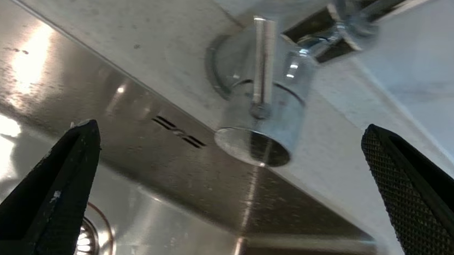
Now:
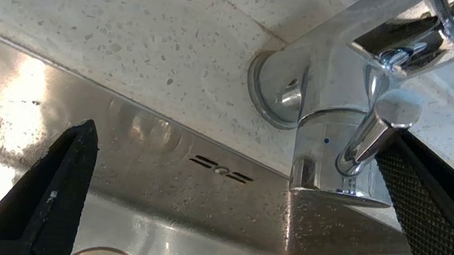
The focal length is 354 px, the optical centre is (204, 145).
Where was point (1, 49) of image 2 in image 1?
[3, 2]
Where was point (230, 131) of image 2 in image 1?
[184, 96]
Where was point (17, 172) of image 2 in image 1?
[5, 121]
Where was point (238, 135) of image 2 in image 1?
[190, 100]
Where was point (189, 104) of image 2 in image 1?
[151, 68]
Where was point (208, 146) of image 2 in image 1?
[166, 107]
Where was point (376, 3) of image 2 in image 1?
[302, 3]
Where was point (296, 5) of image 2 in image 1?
out of view
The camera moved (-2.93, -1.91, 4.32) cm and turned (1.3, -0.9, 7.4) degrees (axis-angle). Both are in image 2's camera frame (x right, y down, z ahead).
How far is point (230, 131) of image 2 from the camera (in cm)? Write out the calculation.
Same point in image 1: (184, 96)
Lens distortion: small
With the camera's turn undone = (184, 96) rotated by (-1.3, 0.9, -7.4) degrees = (184, 107)
Disparity in x = 184 - 230 = -46 px
Pixels from centre = 184 - 204 = -20 px
Depth = (focal length · move right - pixels from centre · move ahead) / disparity = (354 · (-2.93) - (-20) · 4.32) / (-46) = (-1037.22 - (-86.4)) / (-46) = -950.82 / (-46) = 20.7 cm
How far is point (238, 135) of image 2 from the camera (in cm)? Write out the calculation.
Same point in image 1: (190, 100)
Lens distortion: small
With the camera's turn undone = (190, 100) rotated by (-1.3, 0.9, -7.4) degrees = (190, 110)
Disparity in x = 190 - 238 = -48 px
Pixels from centre = 190 - 204 = -14 px
Depth = (focal length · move right - pixels from centre · move ahead) / disparity = (354 · (-2.93) - (-14) · 4.32) / (-48) = (-1037.22 - (-60.48)) / (-48) = -976.74 / (-48) = 20.3 cm
